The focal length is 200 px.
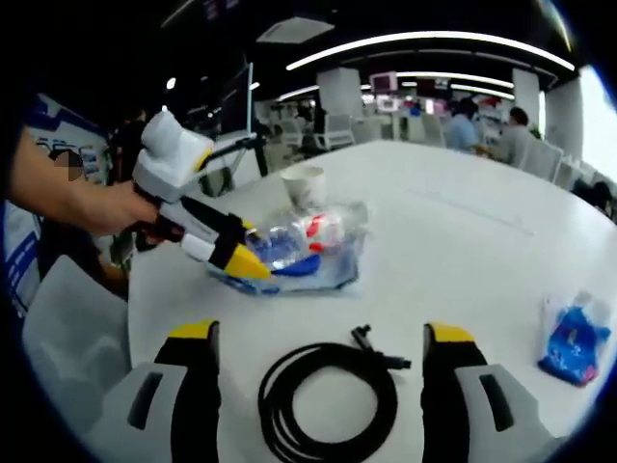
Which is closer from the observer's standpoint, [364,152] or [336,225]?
[336,225]

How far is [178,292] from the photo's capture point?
9.38 inches

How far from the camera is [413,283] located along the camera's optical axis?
20.6 cm

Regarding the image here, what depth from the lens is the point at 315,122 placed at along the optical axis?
9.459 ft

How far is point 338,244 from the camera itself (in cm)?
26.2

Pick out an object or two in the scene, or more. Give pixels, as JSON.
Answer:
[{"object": "small blue packet", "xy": [576, 347]}, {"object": "coiled black cable", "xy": [328, 400]}]

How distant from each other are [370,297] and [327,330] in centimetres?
5.8

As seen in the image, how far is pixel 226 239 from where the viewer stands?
0.611 ft

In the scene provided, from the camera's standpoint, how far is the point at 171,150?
13.4cm

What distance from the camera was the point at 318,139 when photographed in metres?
2.96

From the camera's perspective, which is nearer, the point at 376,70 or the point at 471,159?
the point at 471,159

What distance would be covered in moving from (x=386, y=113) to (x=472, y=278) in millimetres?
3621

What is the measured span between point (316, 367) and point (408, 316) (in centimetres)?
9.8

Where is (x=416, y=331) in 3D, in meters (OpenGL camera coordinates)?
(0.091, -0.089, -0.157)

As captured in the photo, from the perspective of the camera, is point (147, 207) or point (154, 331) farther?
point (154, 331)

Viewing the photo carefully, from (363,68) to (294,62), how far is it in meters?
1.95

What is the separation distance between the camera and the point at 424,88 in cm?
221.8

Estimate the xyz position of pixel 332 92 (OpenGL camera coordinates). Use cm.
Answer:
(39.7, 394.5, -465.3)
